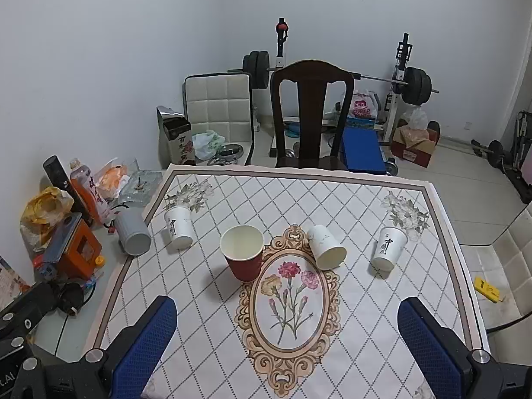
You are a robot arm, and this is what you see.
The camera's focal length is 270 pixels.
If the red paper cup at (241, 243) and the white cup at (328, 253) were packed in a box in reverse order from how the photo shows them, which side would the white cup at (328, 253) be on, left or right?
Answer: left
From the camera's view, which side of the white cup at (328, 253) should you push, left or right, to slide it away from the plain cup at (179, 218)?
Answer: left
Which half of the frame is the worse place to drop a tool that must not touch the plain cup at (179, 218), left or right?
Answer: left
